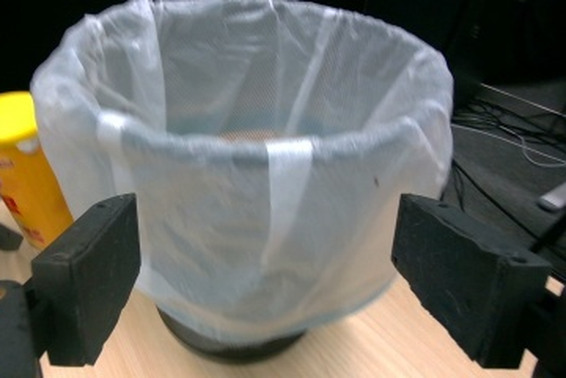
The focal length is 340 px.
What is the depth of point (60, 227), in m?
0.328
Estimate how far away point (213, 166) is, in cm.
13.8
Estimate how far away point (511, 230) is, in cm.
133.1
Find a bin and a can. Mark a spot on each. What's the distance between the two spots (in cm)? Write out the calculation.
Bin: pixel (257, 158), depth ≈ 13.6 cm
Can: pixel (13, 158), depth ≈ 26.4 cm
Offset across the image ≈ 18.2 cm
Depth offset = 26.4 - 13.6 = 12.8 cm
Straight-line distance = √(offset across the image² + depth offset²) = √(18.2² + 12.8²) = 22.3 cm
